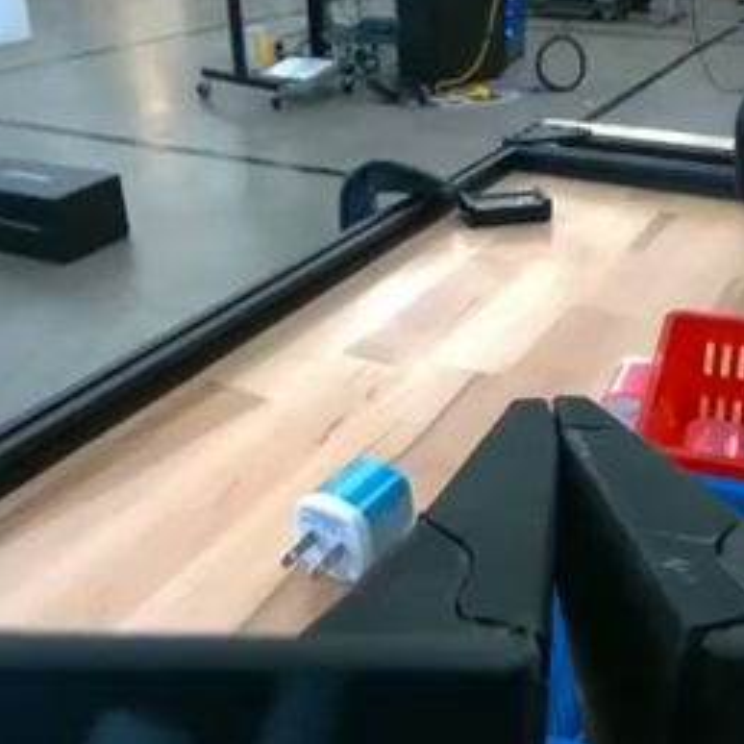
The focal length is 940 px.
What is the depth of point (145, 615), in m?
0.322
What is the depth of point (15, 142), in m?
3.854
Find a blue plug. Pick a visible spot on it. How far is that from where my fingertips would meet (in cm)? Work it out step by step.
Where the fingertips would meet: pixel (553, 434), depth ≈ 11.0 cm
Blue plug: pixel (353, 520), depth ≈ 32.9 cm
Forward = object depth - fingertip depth = 32.9 - 11.0 = 21.9 cm
Right of the fingertips ≈ -5.0 cm
Down from the fingertips ≈ 6.9 cm
Distance = √(forward² + right² + down²) = √(21.9² + (-5.0)² + 6.9²) = 23.5 cm
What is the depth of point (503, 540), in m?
0.070
